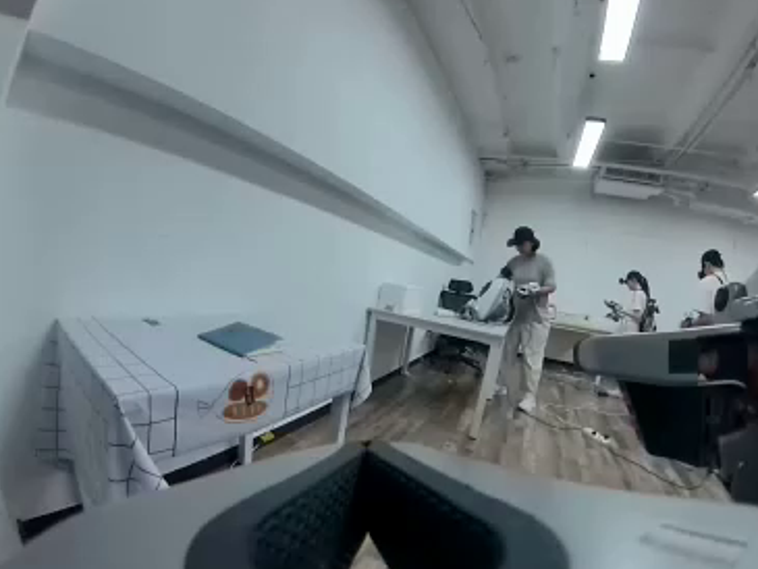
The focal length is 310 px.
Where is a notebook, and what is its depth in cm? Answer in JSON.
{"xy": [246, 341], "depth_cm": 82.1}
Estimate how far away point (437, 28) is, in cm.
211.2
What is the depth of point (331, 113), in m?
1.353
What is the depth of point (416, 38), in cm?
196.2
